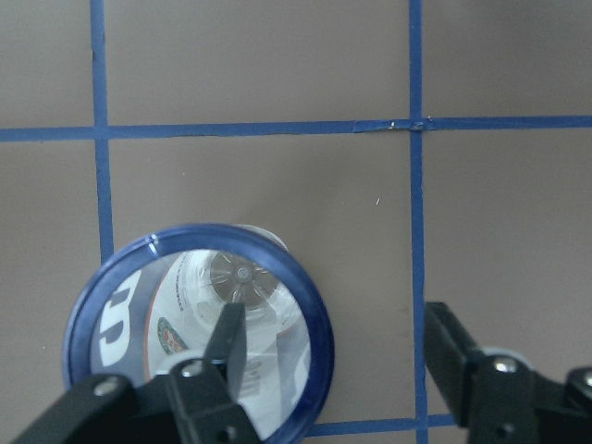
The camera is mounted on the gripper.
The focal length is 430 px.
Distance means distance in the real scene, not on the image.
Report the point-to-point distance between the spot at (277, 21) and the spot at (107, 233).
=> around 8.1 inches
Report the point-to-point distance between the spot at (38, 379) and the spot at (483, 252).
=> around 14.0 inches
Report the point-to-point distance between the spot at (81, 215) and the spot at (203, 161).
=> around 3.9 inches
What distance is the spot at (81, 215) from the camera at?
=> around 12.7 inches
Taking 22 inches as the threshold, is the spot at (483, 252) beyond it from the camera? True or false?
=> false
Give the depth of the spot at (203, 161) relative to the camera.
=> around 13.0 inches
